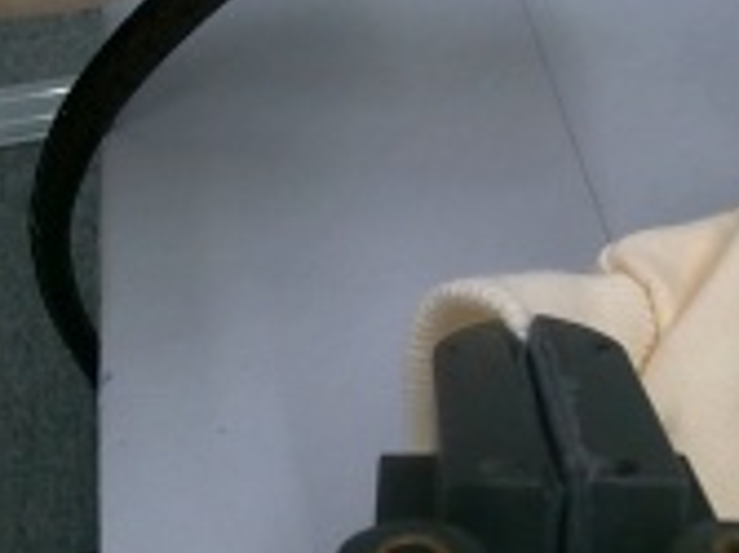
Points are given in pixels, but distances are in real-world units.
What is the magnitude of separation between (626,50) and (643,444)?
0.563 feet

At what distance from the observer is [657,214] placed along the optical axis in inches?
8.10

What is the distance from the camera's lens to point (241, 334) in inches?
7.70

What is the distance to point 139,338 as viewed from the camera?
19.7 centimetres

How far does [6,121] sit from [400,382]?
41.21 inches

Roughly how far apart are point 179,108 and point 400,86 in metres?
0.052

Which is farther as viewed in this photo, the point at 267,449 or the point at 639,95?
the point at 639,95

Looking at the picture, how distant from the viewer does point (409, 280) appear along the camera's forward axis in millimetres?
200

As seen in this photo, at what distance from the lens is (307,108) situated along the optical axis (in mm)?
231

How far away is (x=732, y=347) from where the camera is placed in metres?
0.173

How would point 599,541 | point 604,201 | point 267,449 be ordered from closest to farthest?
1. point 599,541
2. point 267,449
3. point 604,201

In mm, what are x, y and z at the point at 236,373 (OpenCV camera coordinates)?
(-26, 19, 191)

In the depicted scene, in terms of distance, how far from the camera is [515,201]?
0.691 feet

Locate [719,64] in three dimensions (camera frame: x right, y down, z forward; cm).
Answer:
(8.4, -5.1, 23.0)

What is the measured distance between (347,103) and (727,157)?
0.088 m

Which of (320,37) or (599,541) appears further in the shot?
(320,37)

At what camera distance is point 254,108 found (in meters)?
0.232

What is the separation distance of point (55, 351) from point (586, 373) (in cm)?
92.9

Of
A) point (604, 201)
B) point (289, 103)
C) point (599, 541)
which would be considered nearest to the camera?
point (599, 541)

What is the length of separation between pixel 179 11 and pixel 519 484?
15.3 cm

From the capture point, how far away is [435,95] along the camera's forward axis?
9.07 inches

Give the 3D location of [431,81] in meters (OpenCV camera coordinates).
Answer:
(0.015, -0.046, 0.233)
